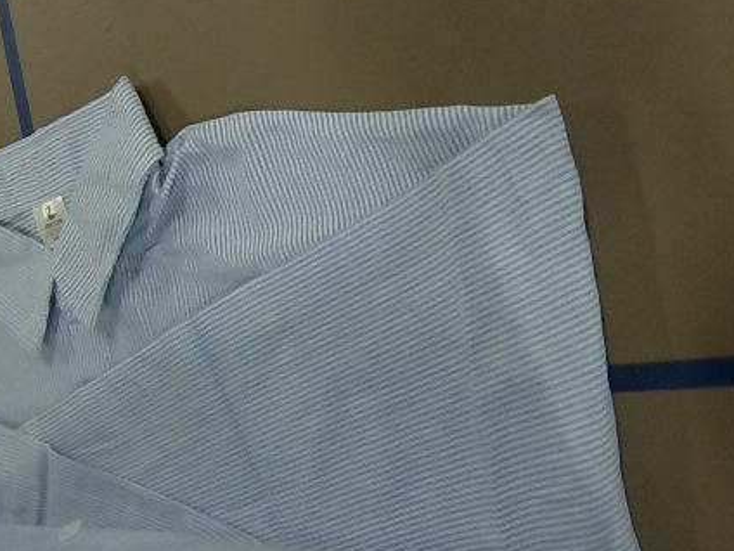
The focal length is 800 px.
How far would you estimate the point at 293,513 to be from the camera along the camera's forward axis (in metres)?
0.349

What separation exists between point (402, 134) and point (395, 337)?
7.9cm

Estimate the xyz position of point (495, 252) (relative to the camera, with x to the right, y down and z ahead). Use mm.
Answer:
(46, -8, 287)

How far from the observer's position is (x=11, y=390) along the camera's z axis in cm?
43.9

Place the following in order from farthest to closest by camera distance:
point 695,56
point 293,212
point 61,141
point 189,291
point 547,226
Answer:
1. point 61,141
2. point 189,291
3. point 293,212
4. point 547,226
5. point 695,56

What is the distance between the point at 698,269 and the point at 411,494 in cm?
13.6

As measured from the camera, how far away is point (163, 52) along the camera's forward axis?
354 mm

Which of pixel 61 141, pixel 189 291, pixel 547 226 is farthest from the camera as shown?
pixel 61 141

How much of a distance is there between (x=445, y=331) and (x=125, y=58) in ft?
0.649

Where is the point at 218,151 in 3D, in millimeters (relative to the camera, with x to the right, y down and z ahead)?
(-65, -54, 345)

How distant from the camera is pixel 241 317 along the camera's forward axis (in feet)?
1.149

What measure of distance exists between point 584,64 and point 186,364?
218mm

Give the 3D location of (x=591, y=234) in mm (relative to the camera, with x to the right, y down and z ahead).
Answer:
(76, -14, 275)

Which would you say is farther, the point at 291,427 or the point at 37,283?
the point at 37,283

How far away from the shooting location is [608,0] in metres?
0.258

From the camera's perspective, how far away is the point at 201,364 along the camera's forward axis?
36.5 centimetres

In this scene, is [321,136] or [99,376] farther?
[99,376]

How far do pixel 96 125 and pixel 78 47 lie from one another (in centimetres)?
4.0

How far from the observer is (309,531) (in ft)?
1.136

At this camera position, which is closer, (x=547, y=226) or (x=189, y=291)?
(x=547, y=226)

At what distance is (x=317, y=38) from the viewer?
0.315m

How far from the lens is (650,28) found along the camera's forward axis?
0.255 meters

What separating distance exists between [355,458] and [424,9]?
178 millimetres
